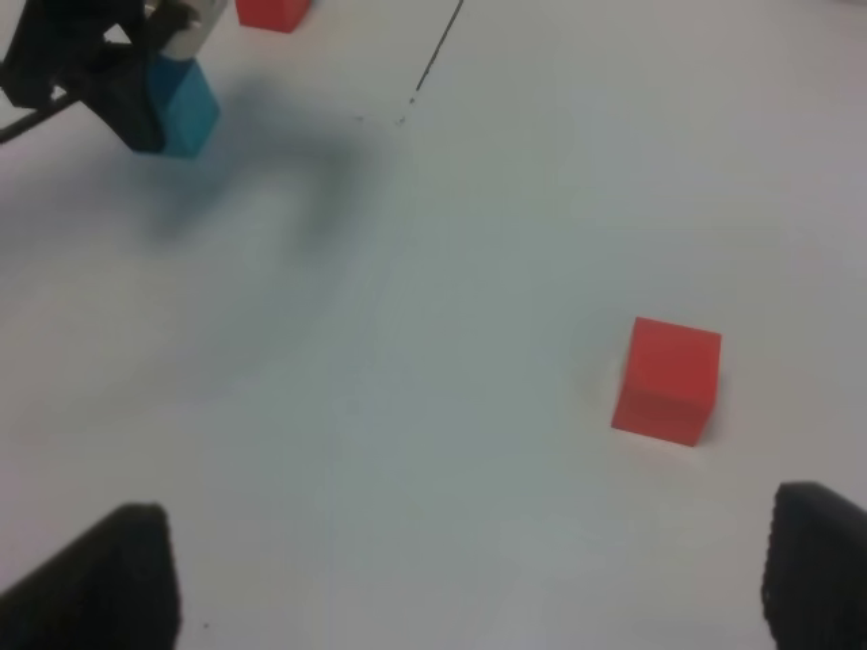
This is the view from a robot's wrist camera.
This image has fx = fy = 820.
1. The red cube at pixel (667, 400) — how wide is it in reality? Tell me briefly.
The width of the red cube at pixel (667, 400) is 1.6 inches.
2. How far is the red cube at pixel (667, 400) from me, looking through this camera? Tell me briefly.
The red cube at pixel (667, 400) sits 14.7 inches from the camera.
